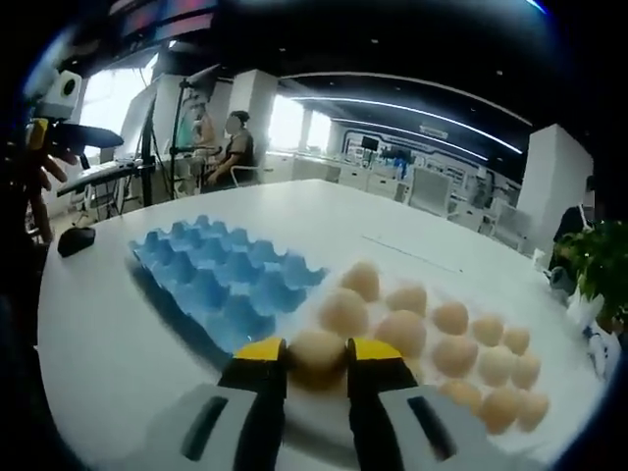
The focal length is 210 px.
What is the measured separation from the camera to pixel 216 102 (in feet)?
11.518

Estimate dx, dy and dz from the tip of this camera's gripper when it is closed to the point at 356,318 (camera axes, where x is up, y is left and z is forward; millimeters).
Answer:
(-5, -20, 28)

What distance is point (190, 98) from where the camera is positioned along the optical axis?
1.152 meters

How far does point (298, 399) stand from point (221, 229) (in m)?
0.254

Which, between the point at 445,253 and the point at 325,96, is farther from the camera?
the point at 325,96

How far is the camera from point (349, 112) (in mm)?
5332

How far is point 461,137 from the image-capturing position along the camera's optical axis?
454.7cm

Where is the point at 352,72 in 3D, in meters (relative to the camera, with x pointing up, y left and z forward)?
(3.239, -0.680, 2.890)

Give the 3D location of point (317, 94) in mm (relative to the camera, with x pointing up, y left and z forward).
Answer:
(3893, -13, 4429)

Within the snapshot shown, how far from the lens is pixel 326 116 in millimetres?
5436

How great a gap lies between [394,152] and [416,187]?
389.8cm

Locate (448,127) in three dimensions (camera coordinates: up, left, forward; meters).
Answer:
(3.248, -3.707, 4.257)

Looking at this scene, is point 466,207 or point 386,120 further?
point 386,120

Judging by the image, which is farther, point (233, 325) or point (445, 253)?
point (445, 253)

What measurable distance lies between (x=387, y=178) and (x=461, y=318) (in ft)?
8.198

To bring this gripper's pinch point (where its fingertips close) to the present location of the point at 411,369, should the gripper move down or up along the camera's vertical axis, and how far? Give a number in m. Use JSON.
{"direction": "down", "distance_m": 0.038}

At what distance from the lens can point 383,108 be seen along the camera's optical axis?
4528 mm

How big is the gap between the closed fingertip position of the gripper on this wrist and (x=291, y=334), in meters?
0.034

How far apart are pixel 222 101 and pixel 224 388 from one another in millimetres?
5321

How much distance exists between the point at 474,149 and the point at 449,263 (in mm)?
7202

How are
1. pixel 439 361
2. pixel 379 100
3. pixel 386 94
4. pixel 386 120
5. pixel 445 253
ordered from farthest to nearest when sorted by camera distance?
pixel 386 120 → pixel 379 100 → pixel 386 94 → pixel 445 253 → pixel 439 361

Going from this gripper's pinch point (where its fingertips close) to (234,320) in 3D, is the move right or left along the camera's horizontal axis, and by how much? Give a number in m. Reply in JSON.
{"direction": "left", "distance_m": 0.078}

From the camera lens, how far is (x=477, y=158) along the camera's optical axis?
5.032m

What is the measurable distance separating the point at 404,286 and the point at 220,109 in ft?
17.086

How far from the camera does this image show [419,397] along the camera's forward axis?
4.8 centimetres

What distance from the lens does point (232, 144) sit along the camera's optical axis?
1756 millimetres

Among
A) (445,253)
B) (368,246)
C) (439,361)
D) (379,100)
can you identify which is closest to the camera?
(439,361)
